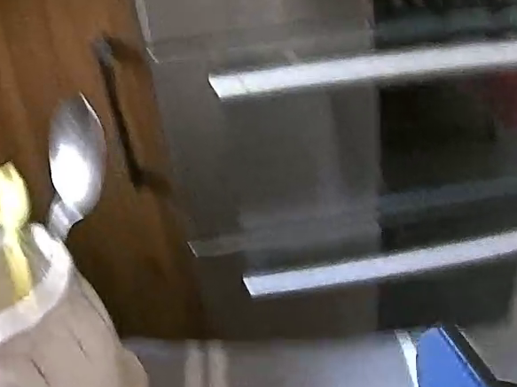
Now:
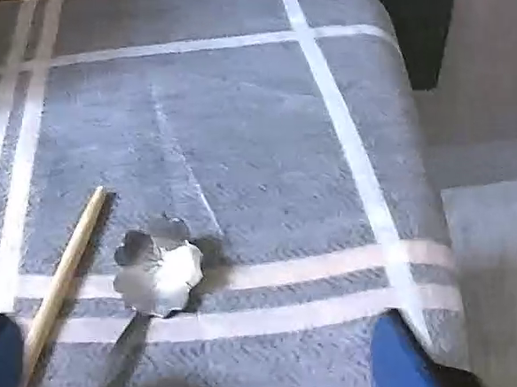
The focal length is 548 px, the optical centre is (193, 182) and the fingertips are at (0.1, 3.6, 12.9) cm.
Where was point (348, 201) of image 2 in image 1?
out of view
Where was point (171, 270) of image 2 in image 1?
out of view
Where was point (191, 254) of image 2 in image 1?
out of view
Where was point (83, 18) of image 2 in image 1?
[248, 383]
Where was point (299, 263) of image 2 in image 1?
out of view
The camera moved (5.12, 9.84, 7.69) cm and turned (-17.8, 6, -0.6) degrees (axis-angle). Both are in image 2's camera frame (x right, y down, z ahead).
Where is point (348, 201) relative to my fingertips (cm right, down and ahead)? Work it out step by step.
Match in image 1: out of view, so can't triangulate
Estimated depth: about 16.7 cm
Right of the camera: about 4.9 cm
Down from the camera: about 0.6 cm
Offset = (right, down, depth) - fingertips = (4.9, 0.6, 16.7) - (0.1, 3.6, 12.9) = (4.8, -3.0, 3.8) cm
Between the fingers? no
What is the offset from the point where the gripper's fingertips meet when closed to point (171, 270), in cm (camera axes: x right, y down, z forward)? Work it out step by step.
Match in image 1: out of view, so can't triangulate
Estimated depth: about 15.2 cm
Right of the camera = (x - centre x) * depth / focal length = (171 - 193) * 15.2 / 548 = -0.6 cm
Down from the camera = (y - centre y) * depth / focal length = (270 - 182) * 15.2 / 548 = 2.4 cm
Offset = (right, down, depth) - fingertips = (-0.6, 2.4, 15.2) - (0.1, 3.6, 12.9) = (-0.7, -1.2, 2.3) cm
Between the fingers? no
